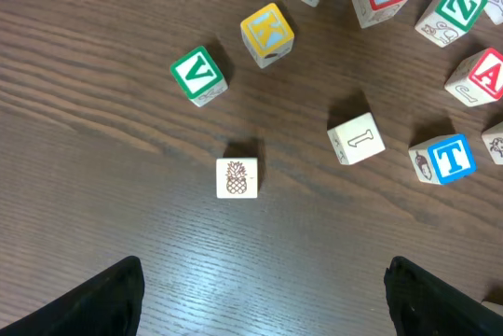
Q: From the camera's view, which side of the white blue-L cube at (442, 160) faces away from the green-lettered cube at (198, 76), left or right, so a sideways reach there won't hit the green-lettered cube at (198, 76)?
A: right
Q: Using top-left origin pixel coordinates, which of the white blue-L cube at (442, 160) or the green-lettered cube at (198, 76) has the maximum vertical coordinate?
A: the white blue-L cube
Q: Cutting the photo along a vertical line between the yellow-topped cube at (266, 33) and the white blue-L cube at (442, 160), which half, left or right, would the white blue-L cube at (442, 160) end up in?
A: right
